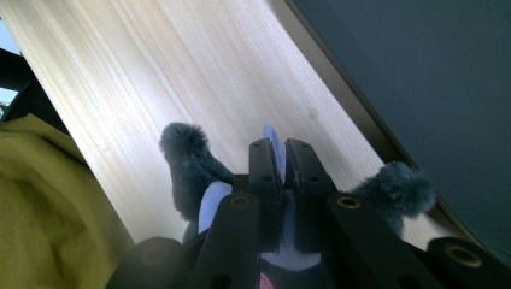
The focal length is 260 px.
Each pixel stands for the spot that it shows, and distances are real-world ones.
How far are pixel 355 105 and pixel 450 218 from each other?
0.08 m

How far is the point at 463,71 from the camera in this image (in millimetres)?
131

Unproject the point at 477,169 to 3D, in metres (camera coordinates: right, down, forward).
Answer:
(0.115, 0.014, 0.134)

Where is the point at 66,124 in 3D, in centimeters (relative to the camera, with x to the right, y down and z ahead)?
(-13.6, -1.4, 18.8)

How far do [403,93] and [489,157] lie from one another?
0.05 m

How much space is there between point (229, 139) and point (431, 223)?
4.88 inches

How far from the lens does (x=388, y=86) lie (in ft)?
0.46

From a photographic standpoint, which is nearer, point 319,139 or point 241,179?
point 241,179

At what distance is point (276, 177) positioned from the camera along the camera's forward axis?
83 millimetres

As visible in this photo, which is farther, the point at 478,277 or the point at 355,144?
the point at 355,144

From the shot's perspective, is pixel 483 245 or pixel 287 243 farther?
pixel 483 245

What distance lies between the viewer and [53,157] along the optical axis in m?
0.26

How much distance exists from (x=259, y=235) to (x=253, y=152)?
0.122 feet

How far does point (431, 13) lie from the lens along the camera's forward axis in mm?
132

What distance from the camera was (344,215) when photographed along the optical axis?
0.07m

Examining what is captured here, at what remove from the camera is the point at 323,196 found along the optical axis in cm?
7.5

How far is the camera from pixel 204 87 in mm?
163

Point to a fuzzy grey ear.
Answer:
[187,164]
